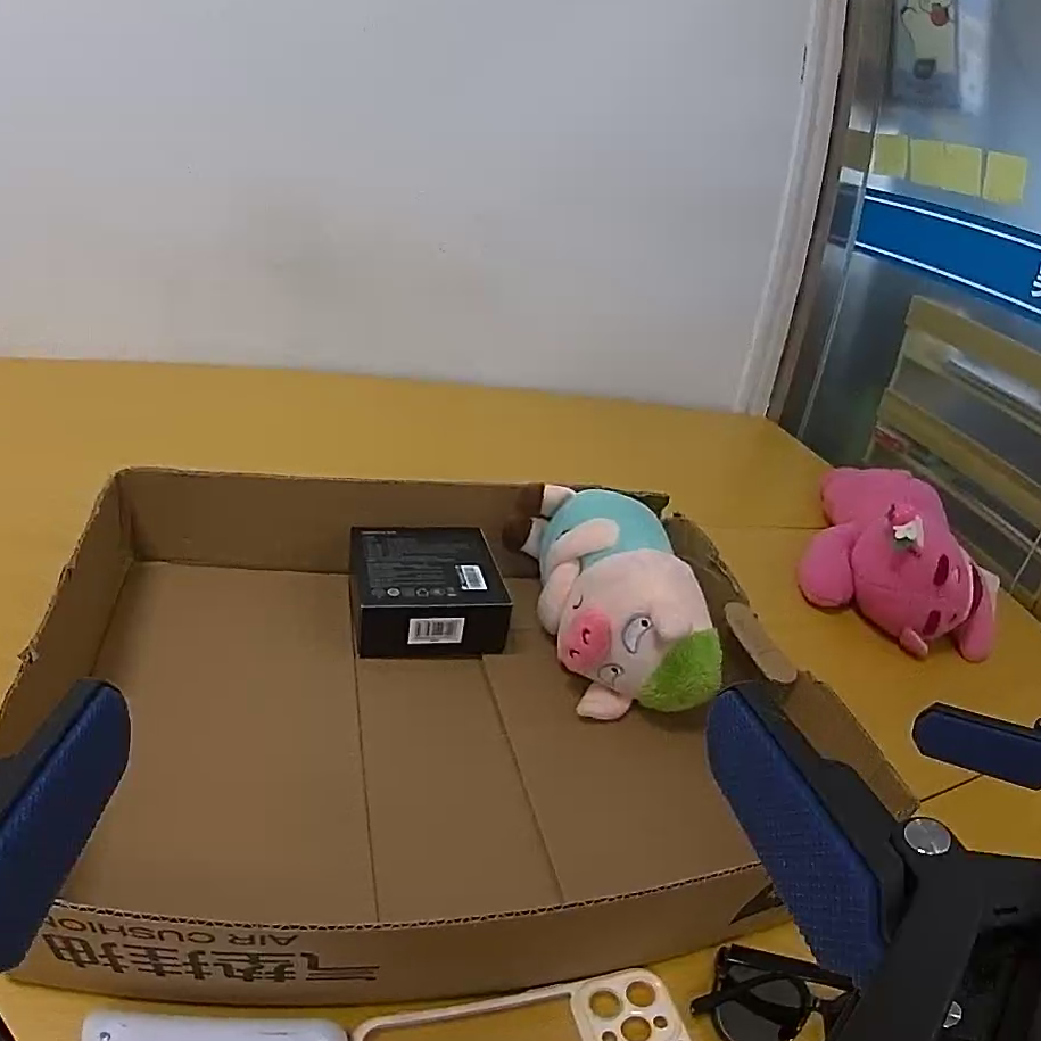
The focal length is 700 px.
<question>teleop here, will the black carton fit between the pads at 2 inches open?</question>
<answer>no</answer>
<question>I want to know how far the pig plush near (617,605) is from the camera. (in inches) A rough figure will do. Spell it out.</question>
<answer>sixteen inches</answer>
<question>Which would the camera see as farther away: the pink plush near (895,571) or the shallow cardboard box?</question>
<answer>the pink plush</answer>
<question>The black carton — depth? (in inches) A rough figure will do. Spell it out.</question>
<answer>eighteen inches</answer>
